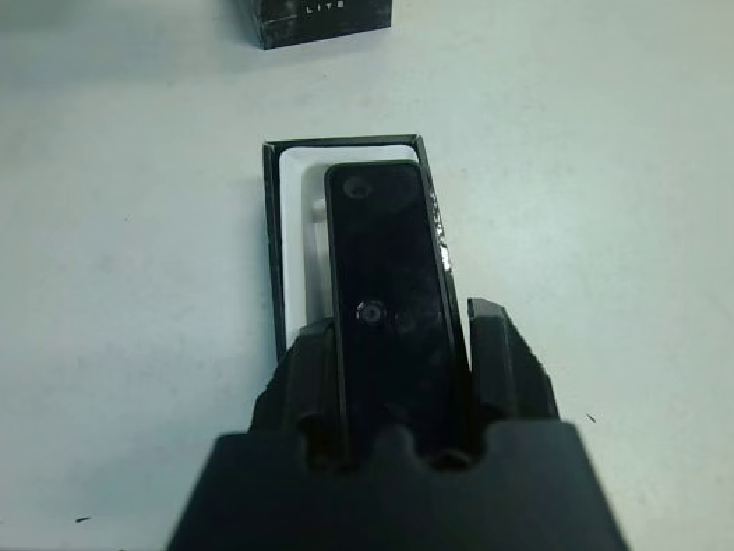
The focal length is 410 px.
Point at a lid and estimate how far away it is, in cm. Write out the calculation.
Position in the image: (321, 10)
Edges: (239, 13), (391, 13)
Size in the image = 391 - 239 = 152 px
True size ≈ 6.1 cm
Distance from the camera = focal length * true size / size in the image = 410 * 6.1 / 152 = 16.5 cm
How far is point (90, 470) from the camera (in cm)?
11.5
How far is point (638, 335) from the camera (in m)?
0.140
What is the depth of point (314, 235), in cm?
11.5
